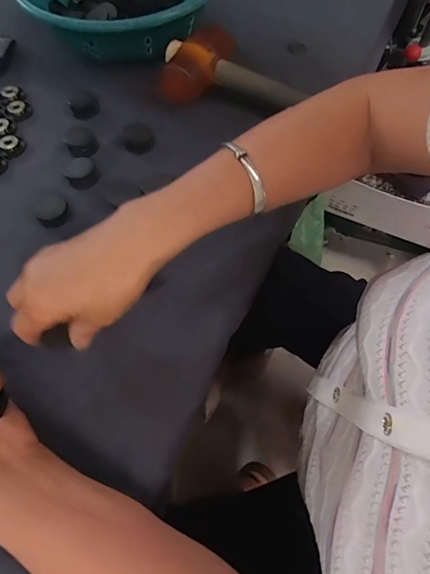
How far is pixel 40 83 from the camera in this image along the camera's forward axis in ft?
1.770

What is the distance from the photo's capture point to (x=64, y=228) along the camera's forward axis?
1.380 feet

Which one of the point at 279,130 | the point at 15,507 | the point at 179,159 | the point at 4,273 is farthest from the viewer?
the point at 179,159

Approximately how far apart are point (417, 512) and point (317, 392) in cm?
17.2

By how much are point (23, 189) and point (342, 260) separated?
747 millimetres

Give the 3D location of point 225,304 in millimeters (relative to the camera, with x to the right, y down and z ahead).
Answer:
(10, 15, 379)

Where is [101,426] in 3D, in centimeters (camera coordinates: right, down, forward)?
(-9.1, 11.1, 33.9)

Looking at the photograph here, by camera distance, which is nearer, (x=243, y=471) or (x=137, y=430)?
(x=137, y=430)

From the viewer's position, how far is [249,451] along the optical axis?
795 millimetres

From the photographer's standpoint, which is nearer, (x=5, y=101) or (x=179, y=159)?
(x=179, y=159)

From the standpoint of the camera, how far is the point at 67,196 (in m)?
0.437

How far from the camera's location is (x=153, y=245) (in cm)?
27.9

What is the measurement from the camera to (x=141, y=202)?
28.2 cm

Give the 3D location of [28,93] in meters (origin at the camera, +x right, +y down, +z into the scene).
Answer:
(-0.245, -0.255, 0.532)

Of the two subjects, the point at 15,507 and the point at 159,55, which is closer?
the point at 15,507

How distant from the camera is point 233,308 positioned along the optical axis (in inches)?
14.91

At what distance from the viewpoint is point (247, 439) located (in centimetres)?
80.3

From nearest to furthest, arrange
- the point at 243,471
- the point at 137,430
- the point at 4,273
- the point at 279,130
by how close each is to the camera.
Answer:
the point at 279,130 → the point at 137,430 → the point at 4,273 → the point at 243,471

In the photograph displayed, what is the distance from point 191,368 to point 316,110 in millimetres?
236

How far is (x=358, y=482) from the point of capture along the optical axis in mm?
264

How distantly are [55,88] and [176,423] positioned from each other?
1.499 ft

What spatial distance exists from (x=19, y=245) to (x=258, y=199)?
10.19 inches

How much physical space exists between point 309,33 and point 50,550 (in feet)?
2.974
